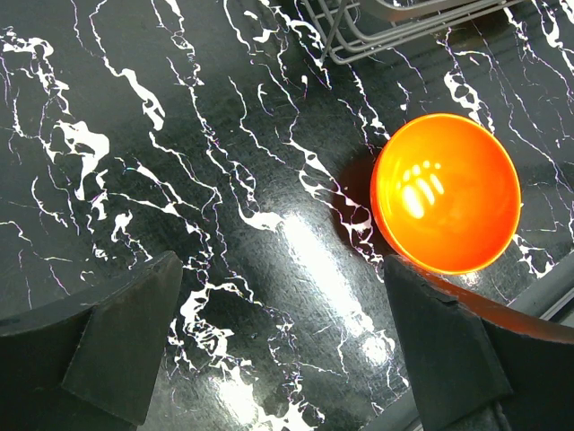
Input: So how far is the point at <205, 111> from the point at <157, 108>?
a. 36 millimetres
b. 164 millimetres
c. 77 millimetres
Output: a
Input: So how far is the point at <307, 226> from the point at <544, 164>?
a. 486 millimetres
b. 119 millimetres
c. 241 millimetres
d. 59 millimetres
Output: c
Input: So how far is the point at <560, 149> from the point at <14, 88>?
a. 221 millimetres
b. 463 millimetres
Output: b
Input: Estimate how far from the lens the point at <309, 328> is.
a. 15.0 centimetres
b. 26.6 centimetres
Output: b
